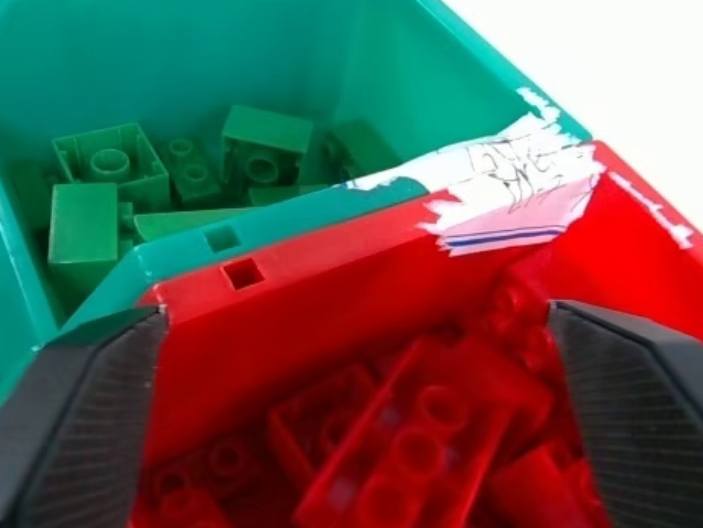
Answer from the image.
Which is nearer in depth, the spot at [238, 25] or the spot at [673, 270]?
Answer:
The spot at [673, 270].
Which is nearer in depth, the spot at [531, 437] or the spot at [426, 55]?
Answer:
The spot at [531, 437].
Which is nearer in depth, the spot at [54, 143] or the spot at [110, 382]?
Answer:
The spot at [110, 382].
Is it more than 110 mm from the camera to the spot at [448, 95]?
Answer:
Yes.
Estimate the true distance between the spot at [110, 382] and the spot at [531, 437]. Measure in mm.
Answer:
134 mm.
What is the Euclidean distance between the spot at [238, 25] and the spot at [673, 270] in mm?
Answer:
164 mm.
